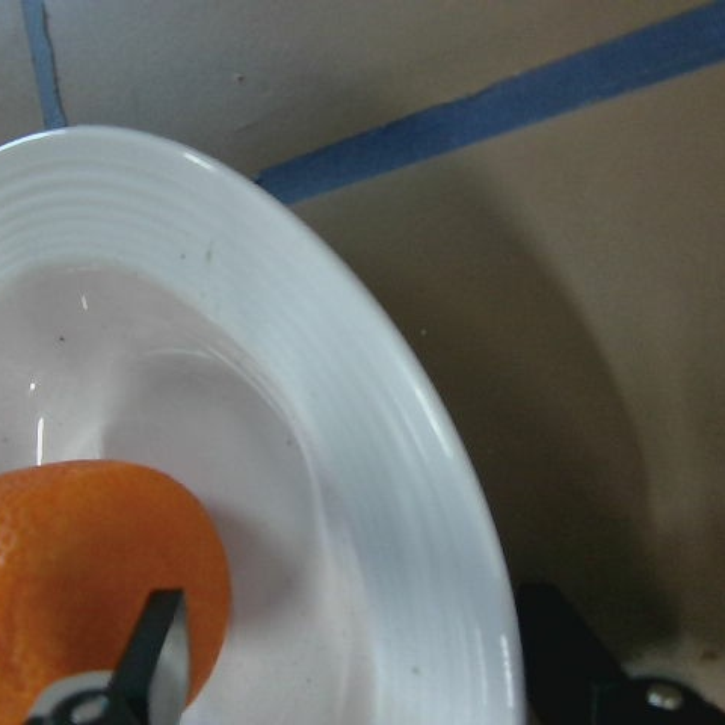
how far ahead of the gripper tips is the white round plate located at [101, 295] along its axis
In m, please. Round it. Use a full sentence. The axial distance from the jaws to the white round plate located at [101, 295] is 0.03 m.
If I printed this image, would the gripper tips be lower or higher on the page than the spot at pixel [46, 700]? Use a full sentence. In the image, the gripper tips appear higher than the spot at pixel [46, 700].
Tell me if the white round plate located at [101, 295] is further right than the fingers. nope
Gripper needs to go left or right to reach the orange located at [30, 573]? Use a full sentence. To reach the orange located at [30, 573], the hand has to go left.
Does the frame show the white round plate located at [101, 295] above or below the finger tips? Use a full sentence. The white round plate located at [101, 295] appears above the finger tips in the frame.
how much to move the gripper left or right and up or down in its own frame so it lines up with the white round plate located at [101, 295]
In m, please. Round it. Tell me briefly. You'd move 0.06 m to the left and 0.07 m up.
